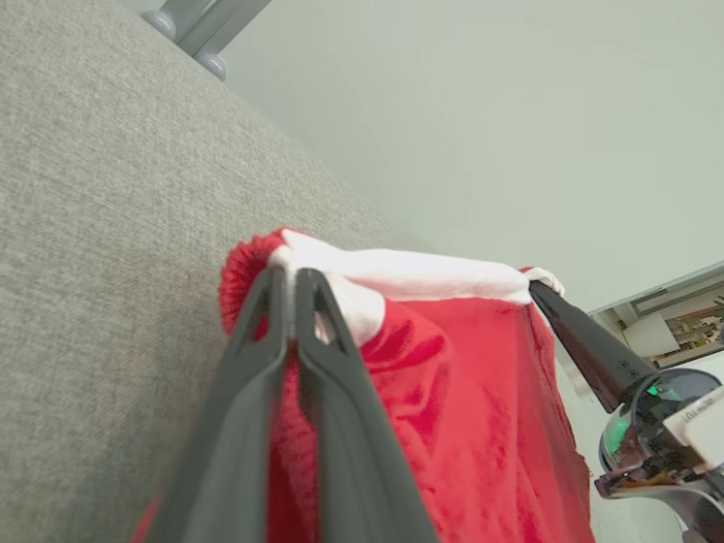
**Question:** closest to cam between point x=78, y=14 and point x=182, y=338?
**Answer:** Point x=182, y=338 is closer to the camera.

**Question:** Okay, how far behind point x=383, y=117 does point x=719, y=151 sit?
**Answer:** 13.9 centimetres.

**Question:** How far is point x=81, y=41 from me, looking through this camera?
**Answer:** Maybe 14.3 centimetres.

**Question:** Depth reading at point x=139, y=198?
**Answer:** I'd estimate 13.2 centimetres.

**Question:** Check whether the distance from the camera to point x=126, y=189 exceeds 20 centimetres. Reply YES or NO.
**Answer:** NO

